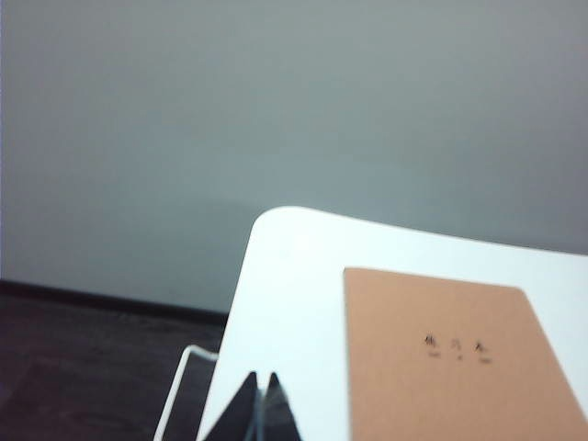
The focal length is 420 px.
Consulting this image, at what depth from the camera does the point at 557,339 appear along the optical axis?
14.61 inches

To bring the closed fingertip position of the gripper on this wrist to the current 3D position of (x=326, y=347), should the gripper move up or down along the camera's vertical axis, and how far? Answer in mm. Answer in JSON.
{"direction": "down", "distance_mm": 64}

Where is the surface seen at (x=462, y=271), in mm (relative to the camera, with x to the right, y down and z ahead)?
(165, 51, 430)

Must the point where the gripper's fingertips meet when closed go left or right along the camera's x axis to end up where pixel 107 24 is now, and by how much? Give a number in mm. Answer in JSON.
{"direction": "left", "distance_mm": 316}

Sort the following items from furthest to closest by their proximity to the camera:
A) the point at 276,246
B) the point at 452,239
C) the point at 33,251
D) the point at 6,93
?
the point at 33,251
the point at 6,93
the point at 452,239
the point at 276,246

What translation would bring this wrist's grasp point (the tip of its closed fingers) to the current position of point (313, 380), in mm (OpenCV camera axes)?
(18, 81, 217)

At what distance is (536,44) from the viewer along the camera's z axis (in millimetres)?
653

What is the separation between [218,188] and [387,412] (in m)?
0.673

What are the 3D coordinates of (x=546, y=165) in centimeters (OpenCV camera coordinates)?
(45.4, -10.4, 77.9)

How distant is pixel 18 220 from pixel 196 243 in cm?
43.5

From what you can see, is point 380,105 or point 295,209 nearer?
point 295,209

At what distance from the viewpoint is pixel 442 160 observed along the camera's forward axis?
792 millimetres

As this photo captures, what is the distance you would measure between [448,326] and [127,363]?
37.44 inches

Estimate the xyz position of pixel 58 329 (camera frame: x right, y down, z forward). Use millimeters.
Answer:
(-657, 291, 1132)

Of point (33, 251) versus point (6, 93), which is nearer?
point (6, 93)

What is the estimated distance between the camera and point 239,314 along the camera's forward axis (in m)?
0.355

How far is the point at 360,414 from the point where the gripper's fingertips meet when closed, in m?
0.227

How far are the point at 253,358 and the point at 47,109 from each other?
0.743 m

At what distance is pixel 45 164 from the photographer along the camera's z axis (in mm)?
897

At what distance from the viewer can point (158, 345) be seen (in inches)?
44.18

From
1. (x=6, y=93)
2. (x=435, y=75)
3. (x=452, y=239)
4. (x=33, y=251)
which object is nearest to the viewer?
(x=452, y=239)

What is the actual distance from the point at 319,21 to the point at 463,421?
0.595 metres

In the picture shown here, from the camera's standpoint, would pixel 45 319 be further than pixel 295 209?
Yes

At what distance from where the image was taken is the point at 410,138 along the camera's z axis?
77.2 centimetres

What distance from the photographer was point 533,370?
1.116 feet

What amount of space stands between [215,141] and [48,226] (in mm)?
515

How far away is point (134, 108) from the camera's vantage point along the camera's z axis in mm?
793
